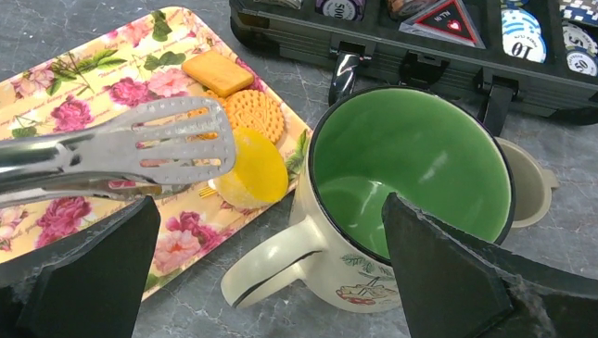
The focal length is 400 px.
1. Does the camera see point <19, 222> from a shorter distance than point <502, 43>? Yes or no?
yes
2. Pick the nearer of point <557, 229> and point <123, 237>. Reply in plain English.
Point <557, 229> and point <123, 237> differ in depth, and the closer of them is point <123, 237>.
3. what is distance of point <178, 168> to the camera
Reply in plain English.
Measured from the camera, point <178, 168> is 7.4 inches away.
